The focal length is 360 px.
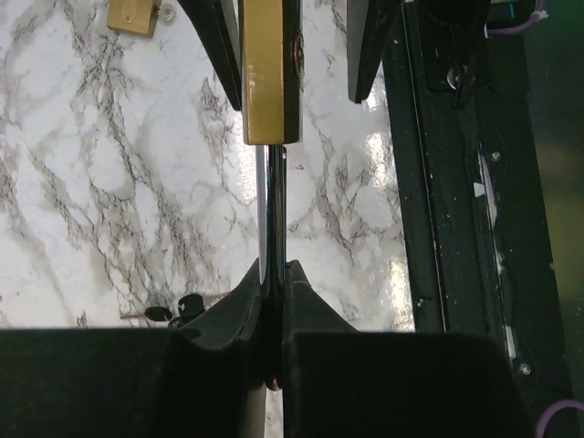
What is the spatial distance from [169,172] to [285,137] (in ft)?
1.20

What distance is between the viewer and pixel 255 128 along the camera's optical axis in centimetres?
8.2

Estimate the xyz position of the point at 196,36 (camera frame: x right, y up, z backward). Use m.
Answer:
(-0.116, 0.221, -0.421)

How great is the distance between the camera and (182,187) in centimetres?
41.4

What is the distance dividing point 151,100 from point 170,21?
9.9 centimetres

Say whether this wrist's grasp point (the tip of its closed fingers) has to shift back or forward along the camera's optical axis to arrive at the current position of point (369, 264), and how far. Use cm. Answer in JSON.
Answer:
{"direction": "forward", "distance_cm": 25.6}

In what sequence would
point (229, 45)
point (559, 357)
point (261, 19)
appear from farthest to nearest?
point (559, 357)
point (229, 45)
point (261, 19)

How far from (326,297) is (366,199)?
0.393 ft

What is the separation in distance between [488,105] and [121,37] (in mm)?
439

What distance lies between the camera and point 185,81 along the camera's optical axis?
41.9 centimetres

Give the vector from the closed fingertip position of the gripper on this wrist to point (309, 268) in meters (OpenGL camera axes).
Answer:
(0.024, -0.033, -0.257)

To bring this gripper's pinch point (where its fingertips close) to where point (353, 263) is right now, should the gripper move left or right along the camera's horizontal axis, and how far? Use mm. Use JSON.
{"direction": "right", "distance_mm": 73}

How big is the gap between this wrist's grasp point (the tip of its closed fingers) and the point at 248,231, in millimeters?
265

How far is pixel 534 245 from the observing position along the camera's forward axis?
15.75 inches

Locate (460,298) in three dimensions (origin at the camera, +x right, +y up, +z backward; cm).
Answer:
(18.8, -8.5, -40.2)

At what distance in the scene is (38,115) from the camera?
0.42m

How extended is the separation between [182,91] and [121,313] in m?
0.27

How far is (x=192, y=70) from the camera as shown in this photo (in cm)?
41.9

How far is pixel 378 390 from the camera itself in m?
0.03

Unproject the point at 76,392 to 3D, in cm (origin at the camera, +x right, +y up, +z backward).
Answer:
(-1.9, -1.5, -3.0)

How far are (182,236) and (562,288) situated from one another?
0.43 m

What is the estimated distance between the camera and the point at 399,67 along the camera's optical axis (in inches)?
16.58

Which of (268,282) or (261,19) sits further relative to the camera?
(268,282)

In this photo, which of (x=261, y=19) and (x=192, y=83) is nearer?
(x=261, y=19)

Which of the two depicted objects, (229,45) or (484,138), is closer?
(229,45)

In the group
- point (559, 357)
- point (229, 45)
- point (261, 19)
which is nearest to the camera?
point (261, 19)

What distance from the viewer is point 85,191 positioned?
16.40 inches
